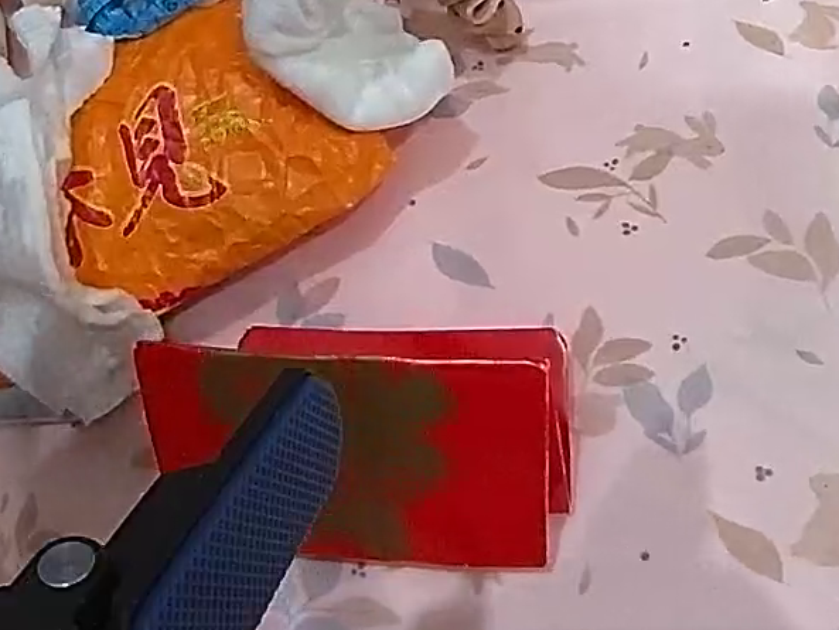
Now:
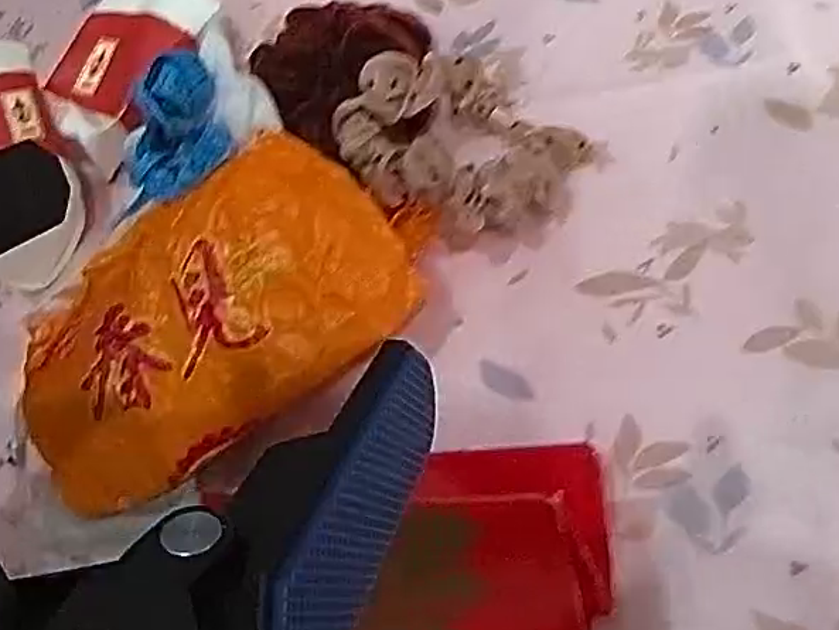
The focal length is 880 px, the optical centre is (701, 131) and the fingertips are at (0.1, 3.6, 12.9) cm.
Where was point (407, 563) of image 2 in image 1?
[359, 448]
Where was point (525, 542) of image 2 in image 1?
[487, 426]
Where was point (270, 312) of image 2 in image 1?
[230, 170]
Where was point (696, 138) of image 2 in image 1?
[668, 49]
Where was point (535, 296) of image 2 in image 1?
[496, 183]
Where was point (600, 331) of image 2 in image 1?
[563, 223]
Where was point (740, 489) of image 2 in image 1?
[704, 390]
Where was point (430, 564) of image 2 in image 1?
[384, 445]
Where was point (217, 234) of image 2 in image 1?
[179, 82]
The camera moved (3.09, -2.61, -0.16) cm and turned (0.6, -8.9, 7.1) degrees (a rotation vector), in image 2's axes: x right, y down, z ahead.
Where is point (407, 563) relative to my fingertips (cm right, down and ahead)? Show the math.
In image 1: (359, 448)
Lens distortion: too large to triangulate
Estimated depth ≈ 16.9 cm
Right of the camera ≈ -6.5 cm
Down from the camera ≈ 9.5 cm
From the fingertips = (right, down, depth) − fingertips = (-6.5, 9.5, 16.9) − (0.1, 3.6, 12.9) = (-6.6, 5.9, 4.0) cm
Would the fingertips close on that exact spot? no
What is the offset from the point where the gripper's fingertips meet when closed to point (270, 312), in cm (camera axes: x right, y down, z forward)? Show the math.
In image 1: (230, 170)
Lens distortion: significant, but it mostly cancels in the depth
With the camera's turn undone = (230, 170) rotated by (-0.6, 8.9, -7.1) degrees = (401, 222)
Parallax in x = 401 − 270 = 131 px
Pixels from centre = 401 − 701 = -300 px
Depth = (focal length × move right − pixels from centre × move ahead) / parallax = (880 × 3.09 − (-300) × (-0.16)) / 131 = (2719.2 − 48) / 131 = 2671.2 / 131 = 20.4 cm
Right of the camera ≈ -11.1 cm
Down from the camera ≈ 4.7 cm
From the fingertips = (right, down, depth) − fingertips = (-11.1, 4.7, 20.4) − (0.1, 3.6, 12.9) = (-11.2, 1.1, 7.5) cm
Would the fingertips close on that exact spot? no
